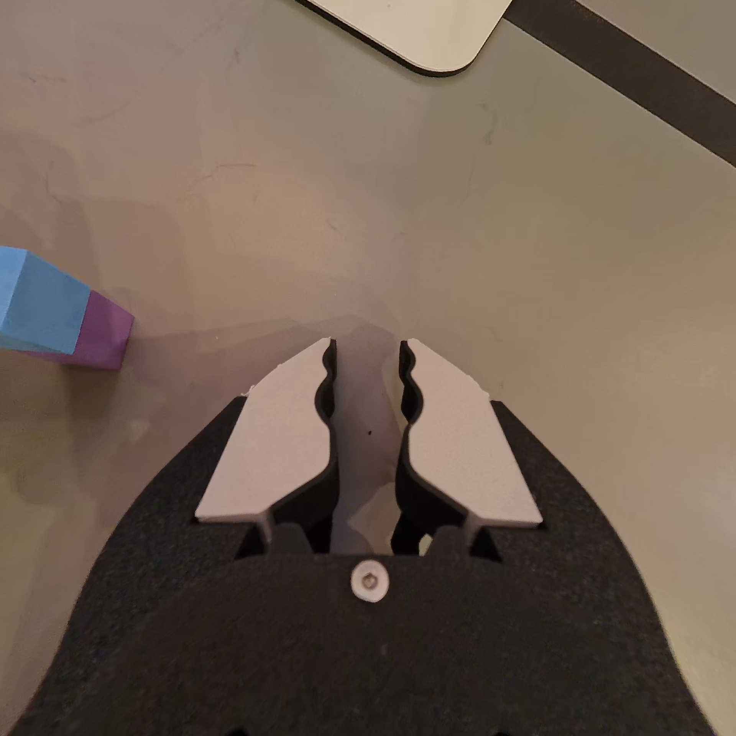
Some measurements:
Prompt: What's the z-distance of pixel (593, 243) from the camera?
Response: 174 mm

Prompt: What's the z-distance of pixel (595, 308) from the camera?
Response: 167 mm

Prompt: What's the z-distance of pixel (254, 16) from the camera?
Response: 172 mm

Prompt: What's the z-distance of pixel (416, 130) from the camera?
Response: 172 mm

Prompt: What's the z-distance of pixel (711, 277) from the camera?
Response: 179 mm

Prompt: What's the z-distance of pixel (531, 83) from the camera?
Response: 187 mm

